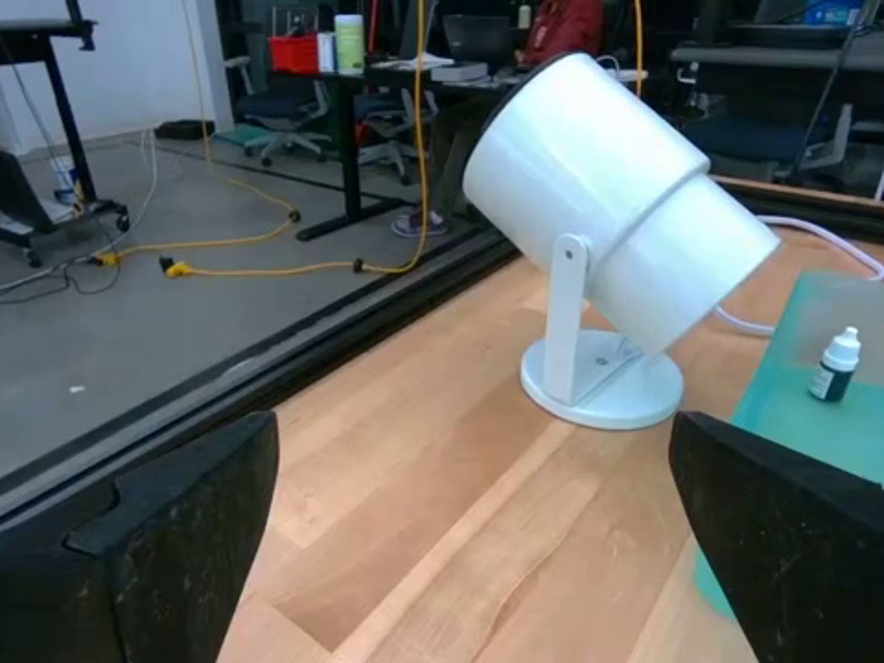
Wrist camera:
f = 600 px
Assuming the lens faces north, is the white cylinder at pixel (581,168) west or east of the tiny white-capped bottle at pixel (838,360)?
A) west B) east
A
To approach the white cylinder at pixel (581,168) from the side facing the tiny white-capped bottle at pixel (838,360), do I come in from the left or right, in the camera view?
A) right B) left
A
